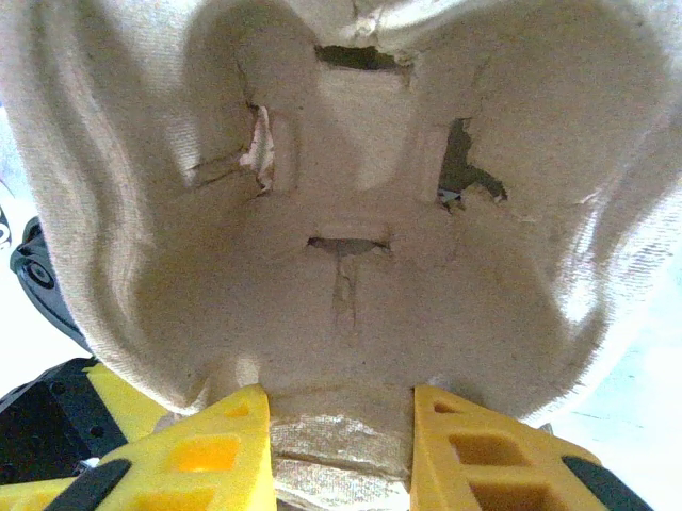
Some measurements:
What's the distance from my viewpoint to the surface at (311, 134) in cm?
Roughly 10.4 cm.
does the surface at (486, 454) sit closer to the lens than the surface at (674, 326) does
(Y/N)
Y
How far into the scene is the surface at (215, 368), counting from the camera in cm?
8.9 cm, roughly.
